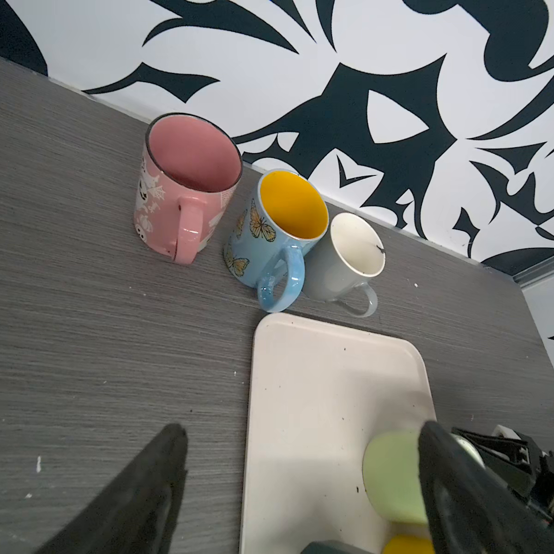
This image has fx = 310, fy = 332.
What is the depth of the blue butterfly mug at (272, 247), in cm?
33.3
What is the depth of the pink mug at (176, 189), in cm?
29.9
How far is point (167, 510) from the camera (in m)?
0.084
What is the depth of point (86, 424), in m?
0.247
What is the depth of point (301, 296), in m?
0.418
